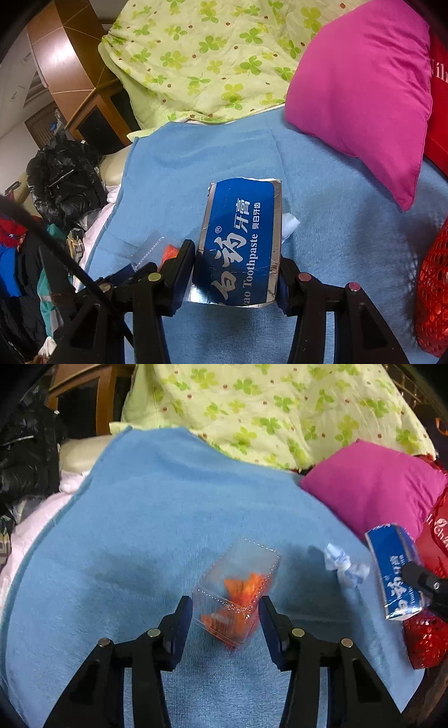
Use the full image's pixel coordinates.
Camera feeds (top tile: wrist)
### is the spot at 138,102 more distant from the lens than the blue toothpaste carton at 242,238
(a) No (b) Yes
b

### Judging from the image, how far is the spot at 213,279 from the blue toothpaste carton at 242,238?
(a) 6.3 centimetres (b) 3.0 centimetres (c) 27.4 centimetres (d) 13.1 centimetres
b

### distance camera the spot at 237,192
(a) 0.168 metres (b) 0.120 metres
b

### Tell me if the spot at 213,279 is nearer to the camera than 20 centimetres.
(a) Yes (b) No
a

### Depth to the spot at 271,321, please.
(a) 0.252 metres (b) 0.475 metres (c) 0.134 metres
c

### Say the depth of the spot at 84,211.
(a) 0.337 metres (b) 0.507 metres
b

